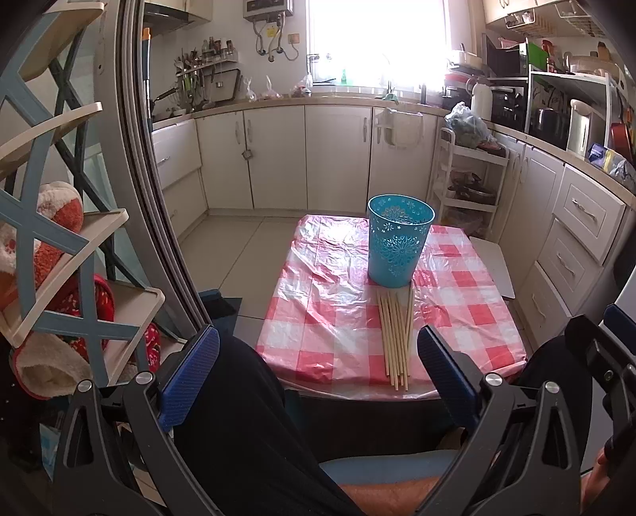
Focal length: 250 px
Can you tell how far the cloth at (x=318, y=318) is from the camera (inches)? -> Around 16.8 inches.
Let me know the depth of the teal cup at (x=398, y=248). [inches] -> About 16.5 inches.
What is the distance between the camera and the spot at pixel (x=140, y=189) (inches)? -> It's roughly 13.9 inches from the lens.
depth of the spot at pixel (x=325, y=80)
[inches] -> Maybe 58.6 inches.
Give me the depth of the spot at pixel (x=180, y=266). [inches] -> I'd estimate 20.0 inches.
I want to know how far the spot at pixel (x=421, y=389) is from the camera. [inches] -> The camera is 12.0 inches from the spot at pixel (x=421, y=389).
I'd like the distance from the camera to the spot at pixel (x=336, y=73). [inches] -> 57.0 inches, roughly.
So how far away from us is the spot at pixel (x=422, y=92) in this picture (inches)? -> Its depth is about 51.6 inches.
